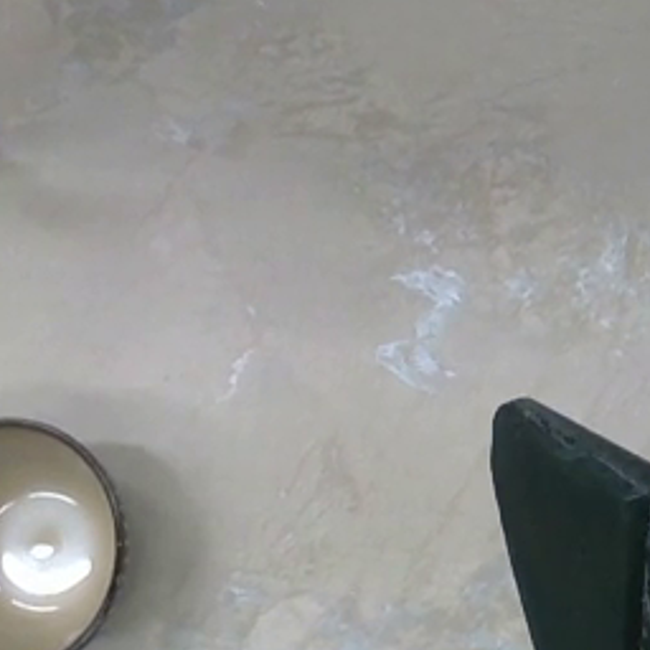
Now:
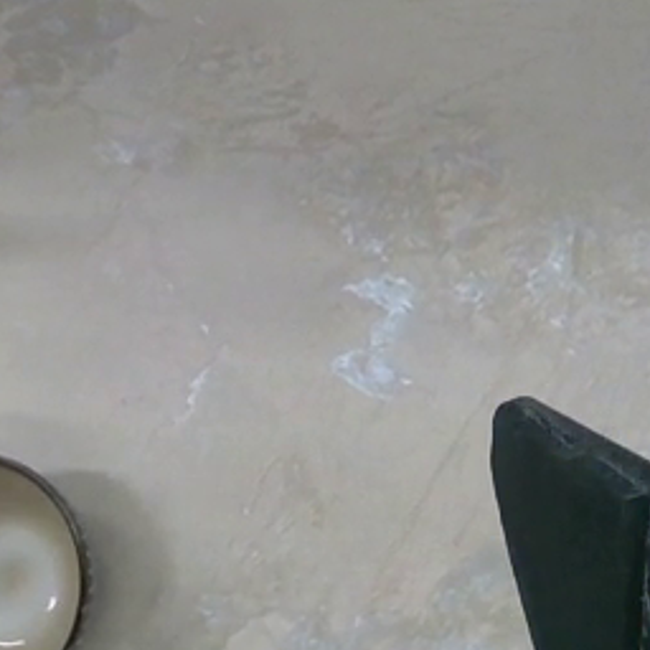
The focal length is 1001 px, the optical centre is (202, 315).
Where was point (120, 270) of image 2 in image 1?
[170, 248]
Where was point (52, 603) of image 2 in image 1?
[86, 570]
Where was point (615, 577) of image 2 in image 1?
on the gripper
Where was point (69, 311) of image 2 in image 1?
[117, 285]
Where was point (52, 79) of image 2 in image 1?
[111, 55]
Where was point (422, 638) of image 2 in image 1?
[452, 630]
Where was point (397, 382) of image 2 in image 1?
[441, 373]
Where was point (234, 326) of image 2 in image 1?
[281, 309]
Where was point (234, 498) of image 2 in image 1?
[271, 480]
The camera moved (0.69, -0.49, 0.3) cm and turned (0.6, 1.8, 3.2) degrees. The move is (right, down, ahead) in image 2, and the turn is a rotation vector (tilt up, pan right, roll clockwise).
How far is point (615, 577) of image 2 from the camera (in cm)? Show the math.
Match in image 1: it moves with the camera, so can't triangulate
Depth by eye: about 10.3 cm
